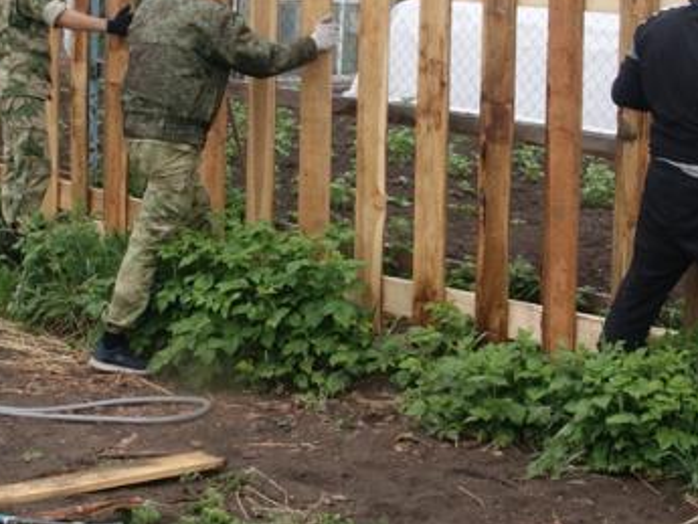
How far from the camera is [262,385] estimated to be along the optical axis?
23.3 feet

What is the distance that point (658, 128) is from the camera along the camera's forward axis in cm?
596

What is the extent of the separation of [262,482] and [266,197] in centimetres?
236

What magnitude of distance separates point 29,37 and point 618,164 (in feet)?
13.8

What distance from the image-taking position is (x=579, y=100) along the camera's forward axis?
6471 mm

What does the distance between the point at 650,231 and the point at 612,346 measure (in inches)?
19.0

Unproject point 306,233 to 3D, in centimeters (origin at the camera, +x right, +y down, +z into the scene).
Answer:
(-21, -14, 765)

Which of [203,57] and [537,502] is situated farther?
[203,57]

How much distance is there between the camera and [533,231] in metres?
9.68

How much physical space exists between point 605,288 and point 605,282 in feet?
0.72

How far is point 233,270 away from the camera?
7260 mm

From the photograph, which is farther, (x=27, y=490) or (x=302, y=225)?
(x=302, y=225)

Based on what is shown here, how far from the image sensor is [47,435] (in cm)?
653

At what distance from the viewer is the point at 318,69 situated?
7411mm

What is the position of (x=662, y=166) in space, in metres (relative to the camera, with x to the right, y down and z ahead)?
(1.22, -0.37, 5.92)

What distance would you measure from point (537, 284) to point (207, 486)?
2.21m

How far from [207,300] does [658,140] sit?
2.33 meters

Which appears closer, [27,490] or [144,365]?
[27,490]

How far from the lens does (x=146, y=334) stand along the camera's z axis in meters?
7.58

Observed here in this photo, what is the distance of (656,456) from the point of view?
5.67 m

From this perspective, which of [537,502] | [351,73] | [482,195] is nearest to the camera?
[537,502]

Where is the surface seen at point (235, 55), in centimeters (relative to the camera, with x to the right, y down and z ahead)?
(-53, -97, 728)

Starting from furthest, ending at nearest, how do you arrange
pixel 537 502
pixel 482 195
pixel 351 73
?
pixel 351 73 > pixel 482 195 > pixel 537 502
